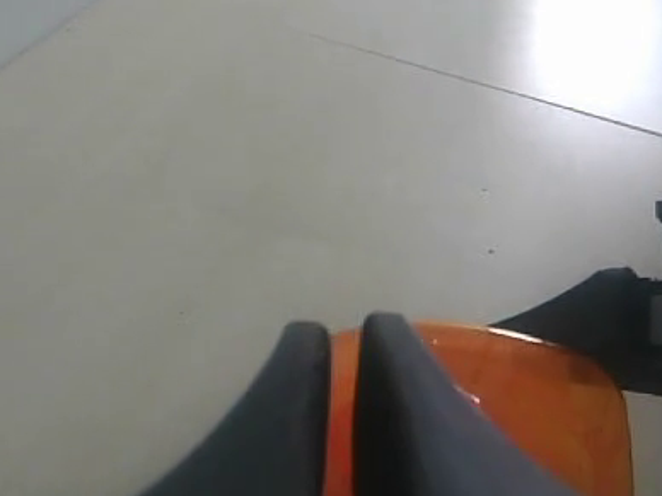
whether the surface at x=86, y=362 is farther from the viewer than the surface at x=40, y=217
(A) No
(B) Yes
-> A
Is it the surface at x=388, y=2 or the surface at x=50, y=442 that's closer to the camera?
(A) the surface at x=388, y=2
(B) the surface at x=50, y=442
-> B
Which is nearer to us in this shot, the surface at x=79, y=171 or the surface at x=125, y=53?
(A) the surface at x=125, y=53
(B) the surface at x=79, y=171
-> B
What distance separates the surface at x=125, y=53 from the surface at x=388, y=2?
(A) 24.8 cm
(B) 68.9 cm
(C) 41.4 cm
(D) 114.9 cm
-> A
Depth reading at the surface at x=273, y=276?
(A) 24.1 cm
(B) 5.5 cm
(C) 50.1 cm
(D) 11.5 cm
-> C
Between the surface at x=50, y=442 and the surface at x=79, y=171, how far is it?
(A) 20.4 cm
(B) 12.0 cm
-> A
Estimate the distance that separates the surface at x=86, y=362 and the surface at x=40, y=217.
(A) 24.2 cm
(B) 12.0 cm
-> B
